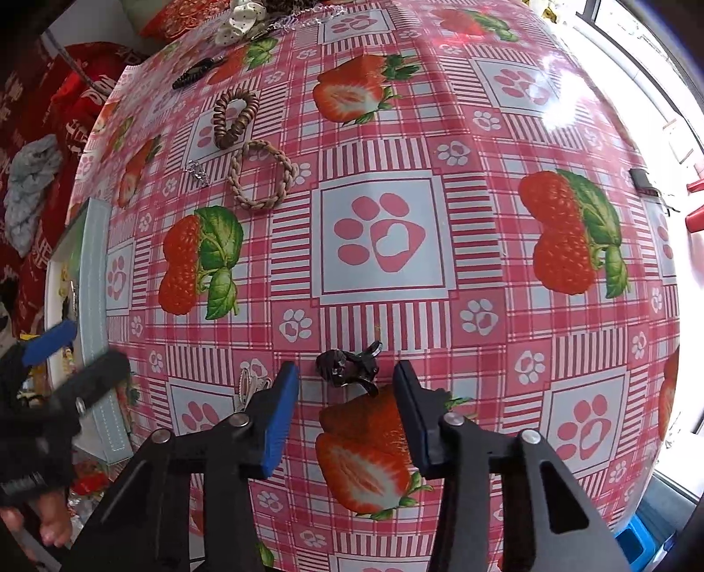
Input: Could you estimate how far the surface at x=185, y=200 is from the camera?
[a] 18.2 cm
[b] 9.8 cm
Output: [a]
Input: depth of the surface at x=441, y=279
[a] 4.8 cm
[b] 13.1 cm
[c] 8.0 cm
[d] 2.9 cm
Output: [b]
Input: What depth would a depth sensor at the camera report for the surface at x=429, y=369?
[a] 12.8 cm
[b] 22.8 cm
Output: [a]
